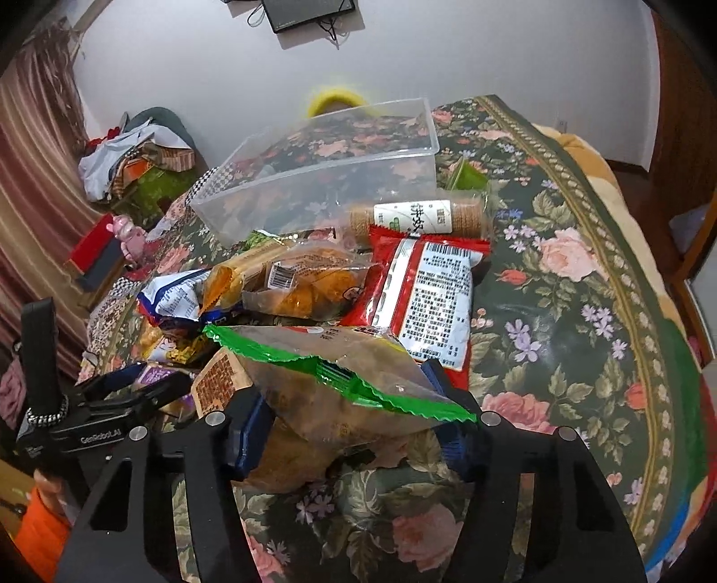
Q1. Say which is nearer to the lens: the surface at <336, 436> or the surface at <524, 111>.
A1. The surface at <336, 436> is the nearer one.

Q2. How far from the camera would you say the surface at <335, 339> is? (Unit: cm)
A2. The camera is 9.9 cm from the surface at <335, 339>.

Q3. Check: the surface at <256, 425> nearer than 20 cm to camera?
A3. yep

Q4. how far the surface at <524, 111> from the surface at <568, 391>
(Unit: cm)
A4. Somewhere around 161.1 cm.

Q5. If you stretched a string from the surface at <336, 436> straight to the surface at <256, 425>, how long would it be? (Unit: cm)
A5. 2.8 cm or so.

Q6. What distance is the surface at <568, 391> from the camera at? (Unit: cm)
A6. Looks like 11.4 cm.

